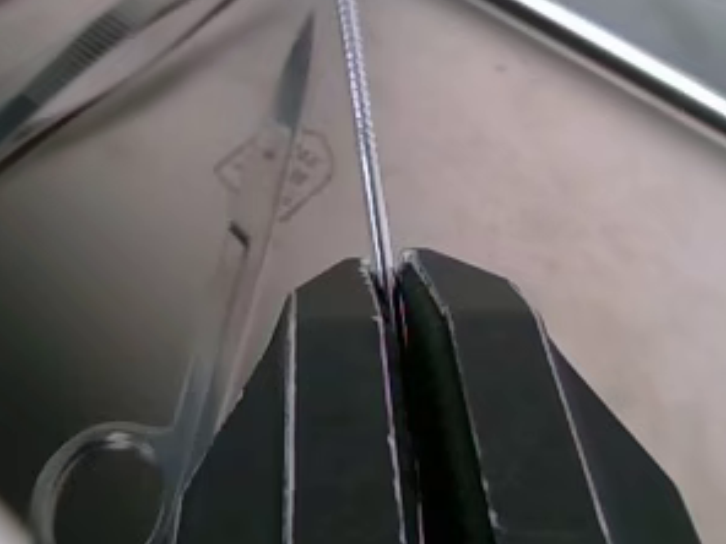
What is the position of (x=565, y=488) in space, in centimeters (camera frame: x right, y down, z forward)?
(1.3, 1.4, 6.5)

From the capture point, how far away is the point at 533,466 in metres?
0.066

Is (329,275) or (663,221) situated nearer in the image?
(329,275)

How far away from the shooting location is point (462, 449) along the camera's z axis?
0.226ft

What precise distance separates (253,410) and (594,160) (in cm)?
14.8

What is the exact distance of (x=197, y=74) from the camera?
0.204 meters

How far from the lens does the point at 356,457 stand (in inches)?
2.56

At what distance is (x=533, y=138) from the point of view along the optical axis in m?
0.205

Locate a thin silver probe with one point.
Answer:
[354,42]

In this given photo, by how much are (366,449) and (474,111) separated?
0.152m

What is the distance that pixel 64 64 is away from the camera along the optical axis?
202 millimetres

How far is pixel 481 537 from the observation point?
63 mm

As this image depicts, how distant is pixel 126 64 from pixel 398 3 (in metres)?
0.066

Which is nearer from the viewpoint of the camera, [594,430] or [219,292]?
[594,430]

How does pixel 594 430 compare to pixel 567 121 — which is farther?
pixel 567 121

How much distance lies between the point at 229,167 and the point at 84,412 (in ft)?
0.196

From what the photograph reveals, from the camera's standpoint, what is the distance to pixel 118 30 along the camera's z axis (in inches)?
8.25

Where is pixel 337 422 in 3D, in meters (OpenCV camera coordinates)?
(-0.002, 0.010, 0.068)
